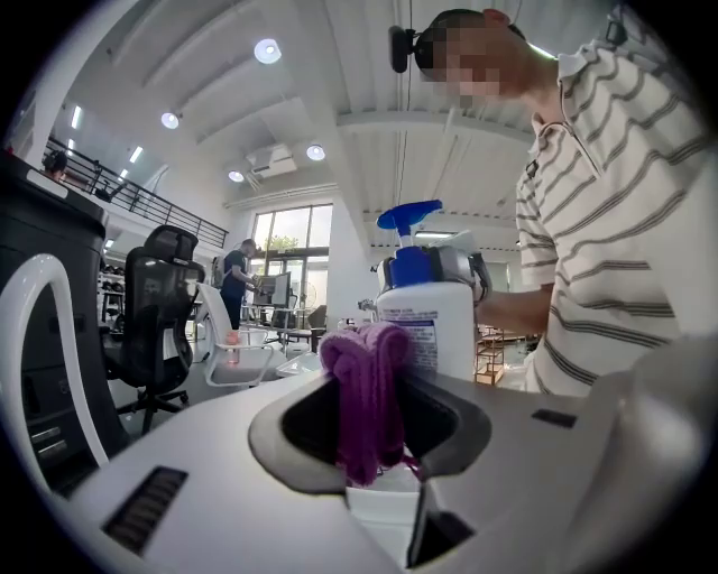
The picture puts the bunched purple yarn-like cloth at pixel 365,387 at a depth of 0.08 metres.
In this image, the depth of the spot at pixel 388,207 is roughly 2.90 metres.
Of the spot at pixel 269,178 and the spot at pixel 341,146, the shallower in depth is the spot at pixel 341,146.
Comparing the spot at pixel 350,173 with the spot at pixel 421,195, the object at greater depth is the spot at pixel 421,195.
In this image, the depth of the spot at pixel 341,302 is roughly 4.93 metres.
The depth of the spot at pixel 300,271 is 5.36 metres.
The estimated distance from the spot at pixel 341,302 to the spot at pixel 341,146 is 4.03 metres.
